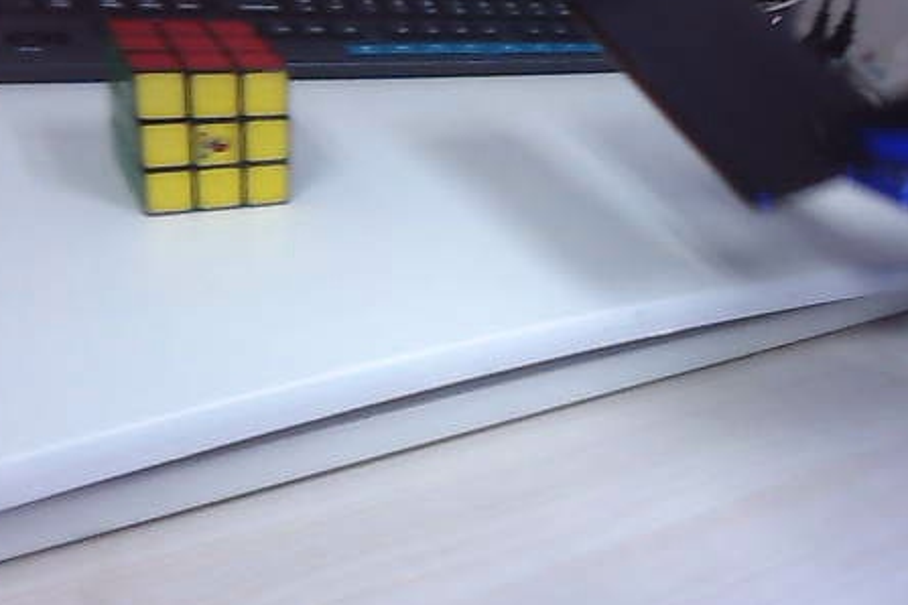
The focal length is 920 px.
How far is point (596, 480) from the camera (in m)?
0.343
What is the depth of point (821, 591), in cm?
31.3
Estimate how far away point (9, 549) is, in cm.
26.7
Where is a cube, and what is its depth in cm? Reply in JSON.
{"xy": [202, 90], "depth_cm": 34.2}
